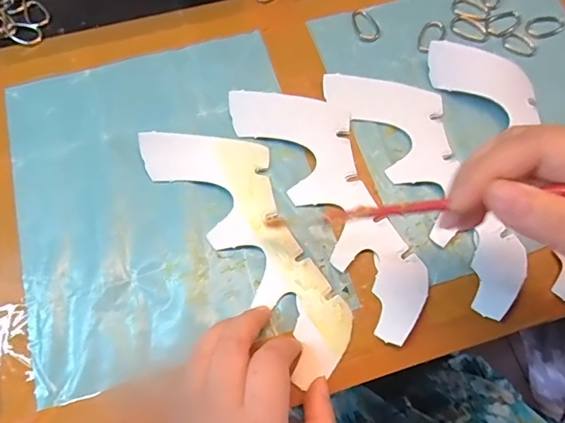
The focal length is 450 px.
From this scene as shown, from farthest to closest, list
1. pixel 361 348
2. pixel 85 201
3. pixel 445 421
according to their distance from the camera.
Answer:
pixel 445 421 > pixel 85 201 > pixel 361 348

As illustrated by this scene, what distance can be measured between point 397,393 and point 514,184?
1.237 ft

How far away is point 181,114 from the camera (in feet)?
1.187

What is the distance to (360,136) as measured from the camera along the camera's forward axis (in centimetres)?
35.3

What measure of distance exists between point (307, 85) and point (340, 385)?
0.748 ft

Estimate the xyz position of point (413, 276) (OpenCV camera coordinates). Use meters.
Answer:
(0.090, 0.045, 0.308)

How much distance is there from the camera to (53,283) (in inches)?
12.31

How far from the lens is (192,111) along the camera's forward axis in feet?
1.190

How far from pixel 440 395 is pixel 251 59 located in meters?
0.394

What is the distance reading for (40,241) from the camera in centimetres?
32.3

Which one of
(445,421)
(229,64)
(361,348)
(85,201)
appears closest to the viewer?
(361,348)

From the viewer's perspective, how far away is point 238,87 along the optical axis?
1.211 feet

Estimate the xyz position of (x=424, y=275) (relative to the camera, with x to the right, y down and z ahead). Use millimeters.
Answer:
(98, 44, 309)

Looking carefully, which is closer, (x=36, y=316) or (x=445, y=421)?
(x=36, y=316)

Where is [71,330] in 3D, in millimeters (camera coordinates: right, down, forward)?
(-137, 78, 301)

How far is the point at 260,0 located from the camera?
405 mm

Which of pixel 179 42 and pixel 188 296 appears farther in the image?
pixel 179 42

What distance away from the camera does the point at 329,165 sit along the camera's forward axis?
341 millimetres

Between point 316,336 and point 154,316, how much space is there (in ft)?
0.353

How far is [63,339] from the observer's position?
11.77 inches

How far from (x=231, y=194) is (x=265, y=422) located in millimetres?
158

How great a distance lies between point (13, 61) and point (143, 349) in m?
0.265

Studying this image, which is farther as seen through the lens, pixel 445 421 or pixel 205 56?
pixel 445 421
